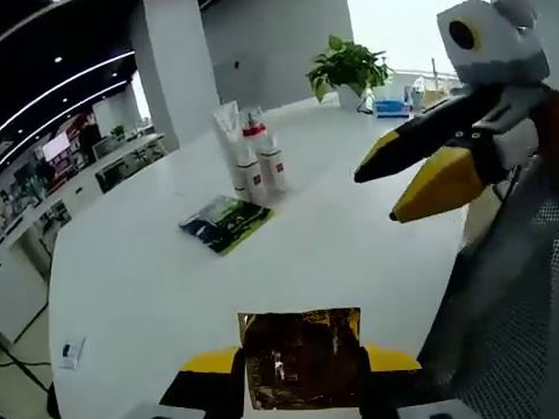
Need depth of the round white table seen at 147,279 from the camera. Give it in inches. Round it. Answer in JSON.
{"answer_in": 13}
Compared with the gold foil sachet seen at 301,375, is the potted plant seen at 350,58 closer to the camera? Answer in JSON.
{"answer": false}
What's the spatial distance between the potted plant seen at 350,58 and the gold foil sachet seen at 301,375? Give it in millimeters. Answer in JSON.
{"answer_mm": 1159}
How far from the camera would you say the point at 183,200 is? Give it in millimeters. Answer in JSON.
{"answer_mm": 535}
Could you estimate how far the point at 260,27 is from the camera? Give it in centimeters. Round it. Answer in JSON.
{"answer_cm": 239}
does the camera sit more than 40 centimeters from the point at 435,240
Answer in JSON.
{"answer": false}
